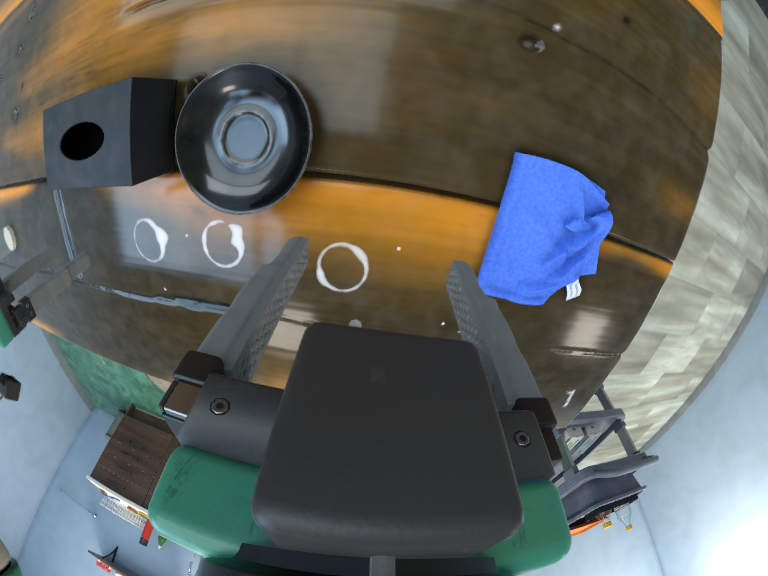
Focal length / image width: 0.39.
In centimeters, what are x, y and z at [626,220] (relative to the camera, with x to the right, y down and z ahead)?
(36.1, -10.0, 33.5)

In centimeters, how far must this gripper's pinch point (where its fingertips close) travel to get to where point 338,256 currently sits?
21.9

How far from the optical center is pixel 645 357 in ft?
5.083

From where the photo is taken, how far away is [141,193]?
0.325m

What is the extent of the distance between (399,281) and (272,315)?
0.294 m

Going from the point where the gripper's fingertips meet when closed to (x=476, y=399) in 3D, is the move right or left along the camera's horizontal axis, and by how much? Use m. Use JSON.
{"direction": "right", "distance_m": 0.016}

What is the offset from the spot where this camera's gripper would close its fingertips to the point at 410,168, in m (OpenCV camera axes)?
(0.033, -0.121, 0.152)

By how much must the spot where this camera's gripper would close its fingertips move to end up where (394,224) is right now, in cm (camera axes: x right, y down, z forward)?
(1.5, -6.2, 18.8)

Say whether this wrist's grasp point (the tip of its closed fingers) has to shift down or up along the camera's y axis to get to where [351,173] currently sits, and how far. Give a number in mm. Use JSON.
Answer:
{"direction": "up", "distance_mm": 116}

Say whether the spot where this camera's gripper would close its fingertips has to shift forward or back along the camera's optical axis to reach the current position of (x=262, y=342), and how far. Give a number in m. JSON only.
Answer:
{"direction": "back", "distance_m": 0.068}

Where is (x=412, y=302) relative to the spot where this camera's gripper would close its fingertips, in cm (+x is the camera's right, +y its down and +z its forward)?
(4.2, 3.5, 24.4)

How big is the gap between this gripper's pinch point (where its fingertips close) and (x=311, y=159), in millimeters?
214

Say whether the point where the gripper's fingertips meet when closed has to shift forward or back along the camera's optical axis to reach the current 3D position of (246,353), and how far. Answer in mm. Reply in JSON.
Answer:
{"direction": "back", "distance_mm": 83}

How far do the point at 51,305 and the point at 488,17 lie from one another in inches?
43.22

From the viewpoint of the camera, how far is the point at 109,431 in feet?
5.975

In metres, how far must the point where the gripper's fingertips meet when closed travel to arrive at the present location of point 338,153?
0.205

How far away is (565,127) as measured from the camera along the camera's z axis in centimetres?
28.2

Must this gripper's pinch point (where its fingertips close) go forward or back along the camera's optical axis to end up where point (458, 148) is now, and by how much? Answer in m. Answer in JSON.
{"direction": "forward", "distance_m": 0.138}

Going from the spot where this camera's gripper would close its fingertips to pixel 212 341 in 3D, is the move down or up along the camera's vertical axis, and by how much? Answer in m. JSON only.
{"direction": "down", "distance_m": 0.031}

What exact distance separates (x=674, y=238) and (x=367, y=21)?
571mm
